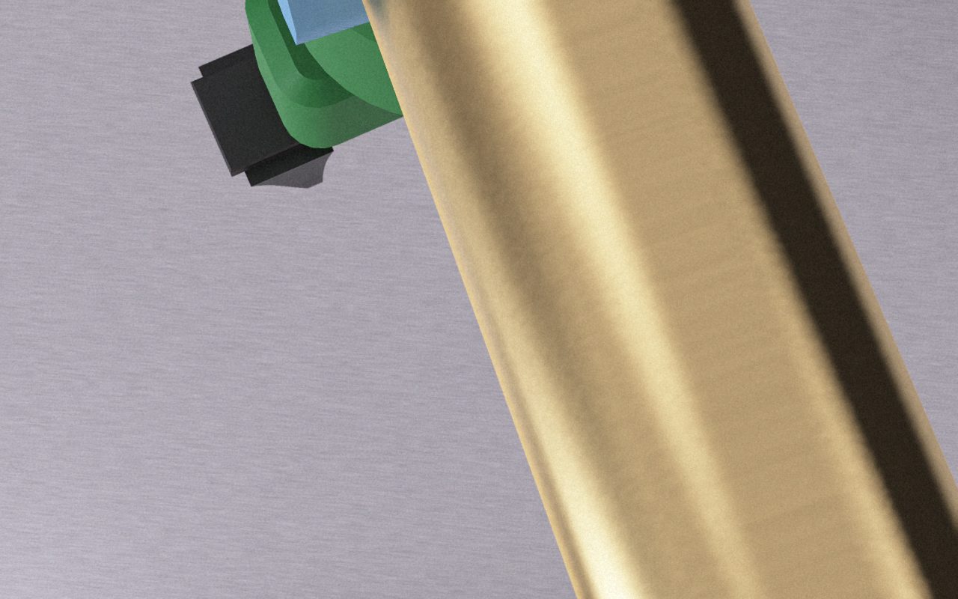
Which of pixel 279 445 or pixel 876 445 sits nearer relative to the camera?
pixel 876 445

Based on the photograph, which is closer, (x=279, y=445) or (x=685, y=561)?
(x=685, y=561)

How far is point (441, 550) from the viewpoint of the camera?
1.882 m

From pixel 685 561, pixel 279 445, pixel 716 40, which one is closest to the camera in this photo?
pixel 685 561

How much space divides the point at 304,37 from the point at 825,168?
1.588m

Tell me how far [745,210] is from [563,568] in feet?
5.117

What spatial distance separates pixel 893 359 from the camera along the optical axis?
1.103ft

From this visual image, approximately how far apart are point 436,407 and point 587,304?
62.08 inches

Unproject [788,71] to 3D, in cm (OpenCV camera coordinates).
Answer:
(24.5, -18.0, 196.7)

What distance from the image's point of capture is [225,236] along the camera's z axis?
193.7cm

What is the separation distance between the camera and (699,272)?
329 mm

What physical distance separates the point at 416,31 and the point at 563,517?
0.242 feet

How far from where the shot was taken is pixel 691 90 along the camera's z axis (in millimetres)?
340

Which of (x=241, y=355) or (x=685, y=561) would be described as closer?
(x=685, y=561)

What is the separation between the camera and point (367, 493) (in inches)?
74.47

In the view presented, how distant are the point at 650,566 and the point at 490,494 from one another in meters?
1.574

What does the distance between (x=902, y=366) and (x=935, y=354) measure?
1606mm

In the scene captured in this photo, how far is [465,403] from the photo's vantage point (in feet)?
6.258

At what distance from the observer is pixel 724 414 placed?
0.322 meters

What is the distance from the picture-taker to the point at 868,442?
1.059 ft

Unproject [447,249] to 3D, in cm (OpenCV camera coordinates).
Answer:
(-2.5, -3.9, 193.5)

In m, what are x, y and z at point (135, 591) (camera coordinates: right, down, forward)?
(-0.259, 0.220, 1.875)

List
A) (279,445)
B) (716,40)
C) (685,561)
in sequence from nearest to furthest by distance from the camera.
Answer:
1. (685,561)
2. (716,40)
3. (279,445)
